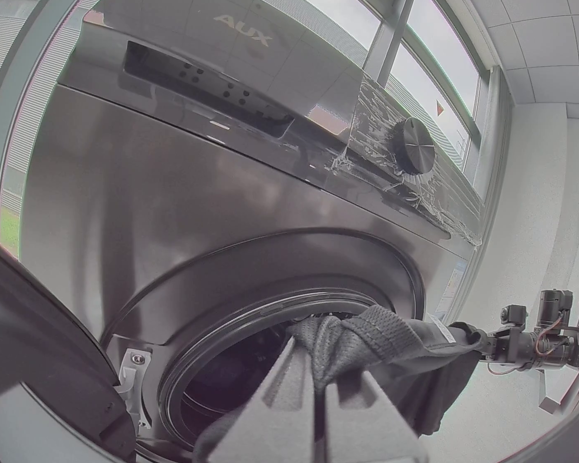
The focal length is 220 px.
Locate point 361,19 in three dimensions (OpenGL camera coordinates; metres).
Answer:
(0.375, 1.198, -0.835)

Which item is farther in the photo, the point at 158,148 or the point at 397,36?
the point at 397,36

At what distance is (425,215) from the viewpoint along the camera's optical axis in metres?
0.224

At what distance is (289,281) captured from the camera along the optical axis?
19.2 centimetres

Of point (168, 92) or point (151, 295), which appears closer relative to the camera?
point (168, 92)

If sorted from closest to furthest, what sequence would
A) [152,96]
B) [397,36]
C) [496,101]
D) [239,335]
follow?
[152,96], [239,335], [397,36], [496,101]

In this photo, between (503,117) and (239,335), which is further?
(503,117)

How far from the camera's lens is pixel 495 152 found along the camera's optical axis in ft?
4.458

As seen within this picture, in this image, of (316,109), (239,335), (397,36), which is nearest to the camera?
(316,109)

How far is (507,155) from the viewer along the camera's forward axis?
1.521 meters

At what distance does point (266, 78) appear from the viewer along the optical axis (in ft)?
0.391

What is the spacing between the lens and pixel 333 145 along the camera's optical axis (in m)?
0.153

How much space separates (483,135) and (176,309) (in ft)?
7.947

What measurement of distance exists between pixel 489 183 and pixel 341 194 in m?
2.135

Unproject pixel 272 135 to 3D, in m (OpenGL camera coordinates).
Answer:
(-0.013, 0.065, -0.139)

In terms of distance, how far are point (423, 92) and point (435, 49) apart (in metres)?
0.462

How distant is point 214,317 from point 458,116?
7.079ft

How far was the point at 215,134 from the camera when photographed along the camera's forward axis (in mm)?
127

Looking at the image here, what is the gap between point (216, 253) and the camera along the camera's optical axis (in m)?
0.154

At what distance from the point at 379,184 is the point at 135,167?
0.191 meters

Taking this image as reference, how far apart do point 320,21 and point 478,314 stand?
2.718 metres

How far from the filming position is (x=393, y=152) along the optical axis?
0.585 feet

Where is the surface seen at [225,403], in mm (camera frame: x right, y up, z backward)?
(-123, -315, -332)
